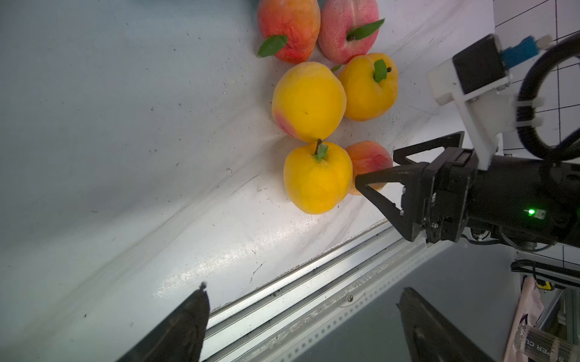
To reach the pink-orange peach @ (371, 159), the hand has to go right.
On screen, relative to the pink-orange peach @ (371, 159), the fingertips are lower.
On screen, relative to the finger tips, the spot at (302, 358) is lower.
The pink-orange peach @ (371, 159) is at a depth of 23.7 centimetres.
